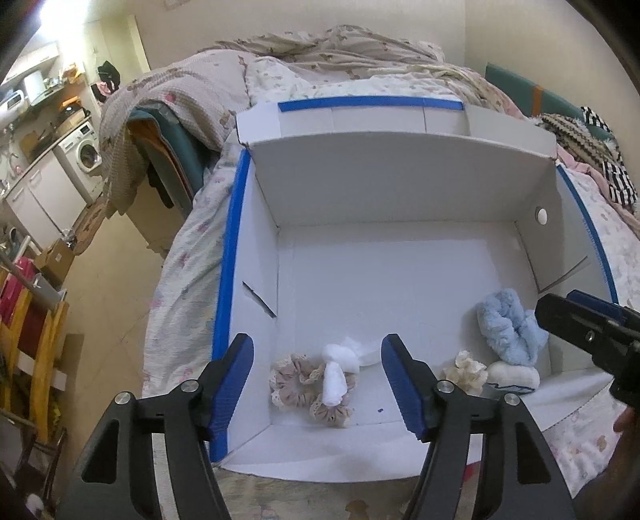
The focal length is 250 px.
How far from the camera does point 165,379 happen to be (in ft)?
0.75

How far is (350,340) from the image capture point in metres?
0.22

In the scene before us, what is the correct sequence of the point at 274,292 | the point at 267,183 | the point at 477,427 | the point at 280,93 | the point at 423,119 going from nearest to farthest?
the point at 477,427 → the point at 267,183 → the point at 274,292 → the point at 423,119 → the point at 280,93

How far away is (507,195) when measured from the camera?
0.708 feet

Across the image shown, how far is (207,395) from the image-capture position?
0.230 ft

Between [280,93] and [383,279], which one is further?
[280,93]

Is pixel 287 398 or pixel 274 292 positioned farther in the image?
pixel 274 292

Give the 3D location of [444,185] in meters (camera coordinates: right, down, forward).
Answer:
(0.129, -0.089, 0.216)

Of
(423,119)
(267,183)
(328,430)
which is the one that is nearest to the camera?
(328,430)

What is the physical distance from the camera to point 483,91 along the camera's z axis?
0.63m

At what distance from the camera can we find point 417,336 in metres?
0.22

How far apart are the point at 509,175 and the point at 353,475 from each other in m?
0.29

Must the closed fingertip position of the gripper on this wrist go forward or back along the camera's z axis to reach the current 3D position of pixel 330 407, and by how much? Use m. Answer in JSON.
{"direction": "forward", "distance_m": 0.055}

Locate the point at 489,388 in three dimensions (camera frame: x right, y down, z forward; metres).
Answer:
(0.165, 0.111, 0.176)

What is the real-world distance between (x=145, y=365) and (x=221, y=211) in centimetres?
25.7

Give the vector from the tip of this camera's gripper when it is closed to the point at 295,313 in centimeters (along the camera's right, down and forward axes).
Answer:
(-2.2, 0.6, 11.1)

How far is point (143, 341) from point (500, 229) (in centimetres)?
112.2

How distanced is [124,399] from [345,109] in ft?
1.45

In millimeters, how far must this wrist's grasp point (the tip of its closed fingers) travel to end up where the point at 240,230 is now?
84

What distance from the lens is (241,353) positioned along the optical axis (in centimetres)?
9.9

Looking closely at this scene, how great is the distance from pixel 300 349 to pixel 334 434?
88 mm

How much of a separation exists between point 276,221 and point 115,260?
1.39m

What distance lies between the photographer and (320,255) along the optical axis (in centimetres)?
26.6

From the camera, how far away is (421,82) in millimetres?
658

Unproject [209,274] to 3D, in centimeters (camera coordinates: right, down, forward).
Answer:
(-13.7, 0.3, 29.4)

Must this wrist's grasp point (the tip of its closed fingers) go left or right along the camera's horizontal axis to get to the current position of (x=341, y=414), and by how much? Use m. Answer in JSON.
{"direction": "right", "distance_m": 0.021}

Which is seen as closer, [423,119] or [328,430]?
[328,430]
